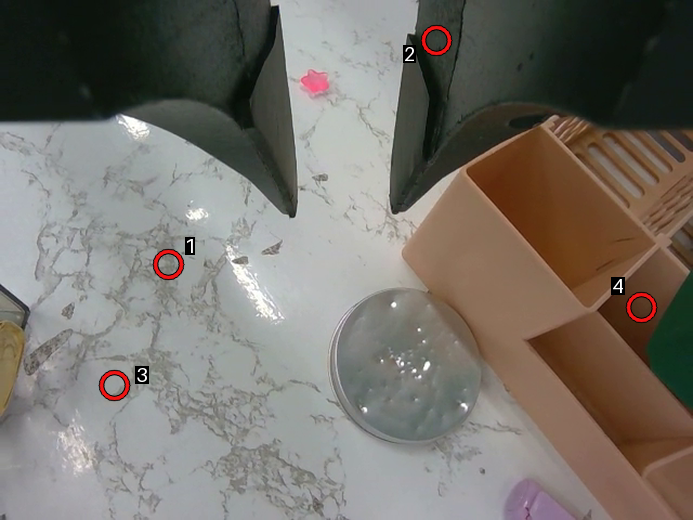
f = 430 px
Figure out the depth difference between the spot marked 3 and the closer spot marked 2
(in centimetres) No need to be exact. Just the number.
13
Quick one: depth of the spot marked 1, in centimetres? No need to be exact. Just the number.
24
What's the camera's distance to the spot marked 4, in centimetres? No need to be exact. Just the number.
21
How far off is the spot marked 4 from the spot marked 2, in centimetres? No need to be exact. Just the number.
20
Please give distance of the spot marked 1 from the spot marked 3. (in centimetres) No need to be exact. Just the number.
7
